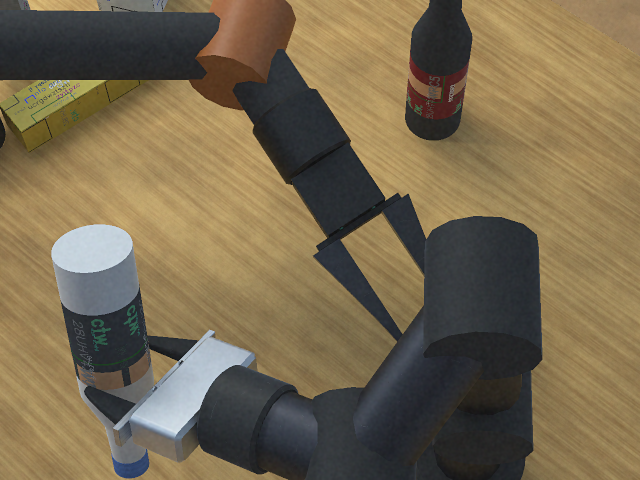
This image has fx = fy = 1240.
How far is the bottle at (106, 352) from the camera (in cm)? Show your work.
Real size ≈ 5.8 cm
Opposite edges: (73, 359), (148, 344)
Size in the image = √((148 - 73)² + (359 - 344)²) = 76 px
Depth = focal length × real size / size in the image = 1240 × 5.8 / 76 = 94.6 cm
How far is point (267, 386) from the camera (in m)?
0.910
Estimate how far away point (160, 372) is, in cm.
120.1
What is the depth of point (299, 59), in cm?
138.2
